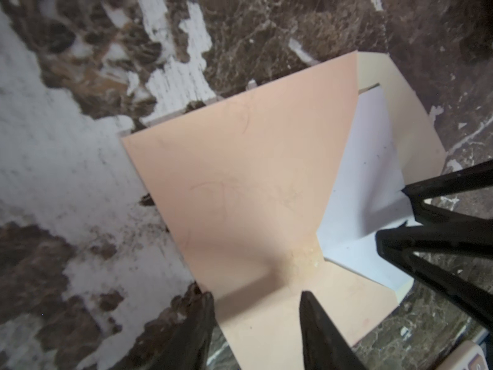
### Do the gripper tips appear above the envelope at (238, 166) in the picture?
No.

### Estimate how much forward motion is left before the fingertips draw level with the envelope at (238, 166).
It's 2.4cm.

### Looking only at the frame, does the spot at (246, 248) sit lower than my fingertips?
No.

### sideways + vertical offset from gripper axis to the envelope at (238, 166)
Move the gripper 0.7cm to the left and 5.3cm up.

